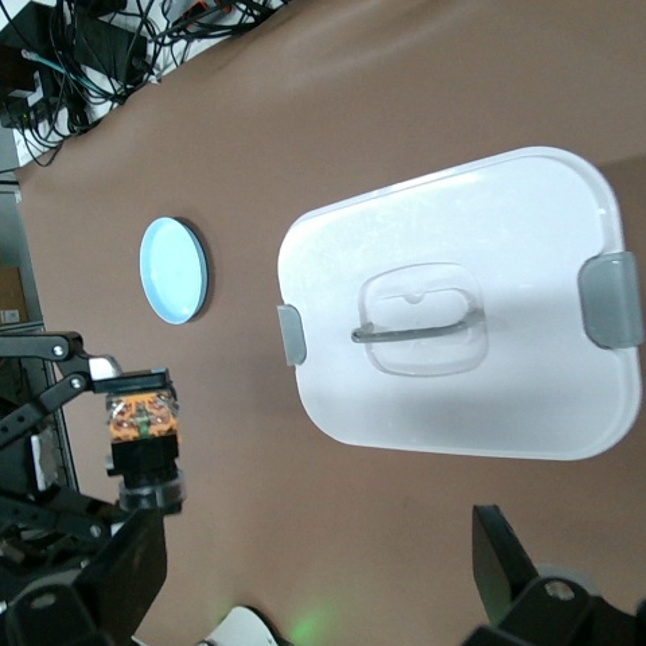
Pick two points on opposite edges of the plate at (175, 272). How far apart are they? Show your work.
True size ≈ 18.4 cm
Opposite edges: (174, 220), (174, 323)
Size in pixels = 323 - 220 = 103 px
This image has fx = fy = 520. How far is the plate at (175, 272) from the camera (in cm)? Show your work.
Distance from the camera = focal length * true size / size in pixels = 520 * 18.4 / 103 = 92.9 cm
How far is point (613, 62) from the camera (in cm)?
46.6
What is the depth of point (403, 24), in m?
0.584
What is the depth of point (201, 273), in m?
0.862
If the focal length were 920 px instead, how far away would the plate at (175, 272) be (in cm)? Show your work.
Distance from the camera = focal length * true size / size in pixels = 920 * 18.4 / 103 = 164.3 cm
